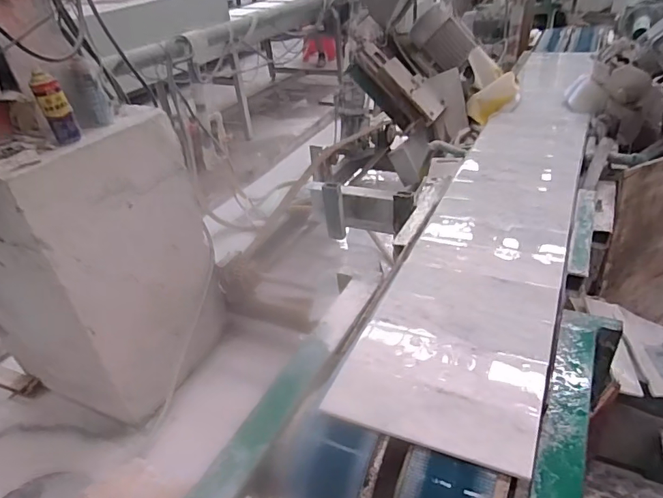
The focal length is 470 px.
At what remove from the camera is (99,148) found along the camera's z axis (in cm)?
128.8

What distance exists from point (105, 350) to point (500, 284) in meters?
1.176

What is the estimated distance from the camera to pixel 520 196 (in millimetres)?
1133

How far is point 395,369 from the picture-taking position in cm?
74.4

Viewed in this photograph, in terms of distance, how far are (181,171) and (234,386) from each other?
0.830 m

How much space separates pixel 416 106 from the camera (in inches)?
62.24

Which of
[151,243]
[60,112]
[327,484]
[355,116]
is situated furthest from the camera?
[355,116]

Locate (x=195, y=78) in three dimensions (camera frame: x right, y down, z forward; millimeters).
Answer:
(-605, -750, 2177)

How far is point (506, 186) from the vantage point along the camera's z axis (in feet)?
3.840

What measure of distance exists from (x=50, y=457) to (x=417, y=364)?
1.486 metres

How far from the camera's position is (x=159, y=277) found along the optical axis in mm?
1561

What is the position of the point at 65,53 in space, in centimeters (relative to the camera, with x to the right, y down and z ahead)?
(-70.3, -51.1, 130.4)

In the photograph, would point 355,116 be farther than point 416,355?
Yes

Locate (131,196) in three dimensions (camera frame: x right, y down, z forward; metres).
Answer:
(-0.593, -0.151, 1.423)

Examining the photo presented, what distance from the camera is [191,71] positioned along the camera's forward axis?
2.142 m

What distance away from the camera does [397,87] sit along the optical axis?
63.26 inches

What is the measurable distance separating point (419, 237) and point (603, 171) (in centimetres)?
61.3

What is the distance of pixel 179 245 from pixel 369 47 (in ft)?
3.059

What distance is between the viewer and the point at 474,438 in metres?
0.623

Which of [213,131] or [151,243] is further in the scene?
[213,131]

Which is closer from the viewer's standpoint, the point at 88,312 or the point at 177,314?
the point at 88,312

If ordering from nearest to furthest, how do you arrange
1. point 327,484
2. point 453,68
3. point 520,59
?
point 327,484 < point 453,68 < point 520,59

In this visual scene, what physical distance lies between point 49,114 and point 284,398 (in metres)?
0.977
